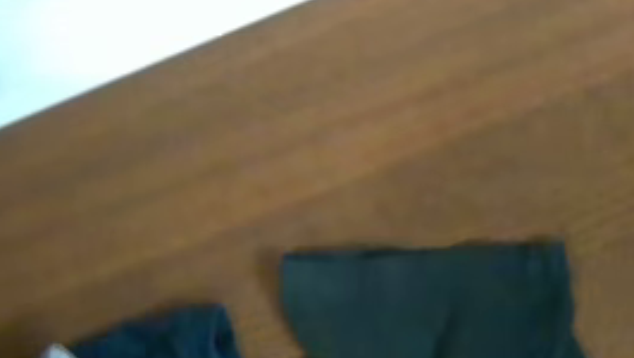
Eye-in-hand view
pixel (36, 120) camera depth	0.615 m.
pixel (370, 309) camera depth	0.494 m.
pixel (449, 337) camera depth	0.474 m.
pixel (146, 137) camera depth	0.584 m.
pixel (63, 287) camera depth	0.560 m.
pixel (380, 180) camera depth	0.524 m.
